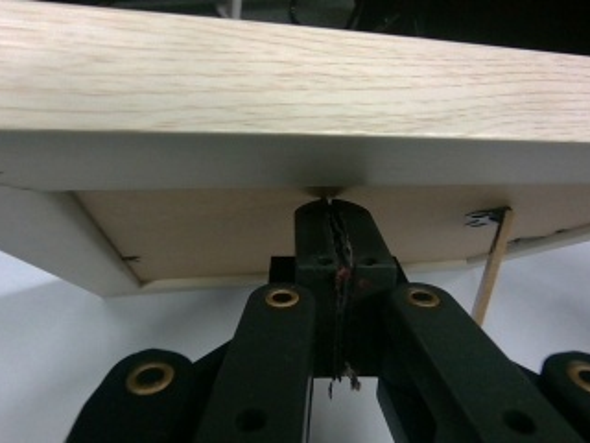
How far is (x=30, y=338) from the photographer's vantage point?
203mm

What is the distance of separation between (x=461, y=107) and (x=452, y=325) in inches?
1.55

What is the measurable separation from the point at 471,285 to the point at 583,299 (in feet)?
0.302

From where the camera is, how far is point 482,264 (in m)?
0.288

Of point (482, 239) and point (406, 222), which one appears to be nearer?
point (406, 222)

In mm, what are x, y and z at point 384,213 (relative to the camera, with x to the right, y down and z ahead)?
(36, -3, 160)

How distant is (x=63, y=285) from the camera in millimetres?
224

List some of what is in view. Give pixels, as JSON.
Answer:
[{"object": "thin wooden dowel", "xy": [491, 266]}]

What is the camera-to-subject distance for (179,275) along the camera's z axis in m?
0.226

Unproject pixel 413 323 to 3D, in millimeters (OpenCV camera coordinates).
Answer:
(19, 17, 65)

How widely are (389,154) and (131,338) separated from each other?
0.621 feet

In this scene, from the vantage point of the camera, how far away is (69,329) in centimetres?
20.9

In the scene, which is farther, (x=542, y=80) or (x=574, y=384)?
(x=542, y=80)

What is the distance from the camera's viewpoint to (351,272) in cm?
8.0

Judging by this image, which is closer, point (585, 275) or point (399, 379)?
point (399, 379)

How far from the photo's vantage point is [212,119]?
0.201 ft

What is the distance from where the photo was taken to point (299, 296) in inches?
2.85

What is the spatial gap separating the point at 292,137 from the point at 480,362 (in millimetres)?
44
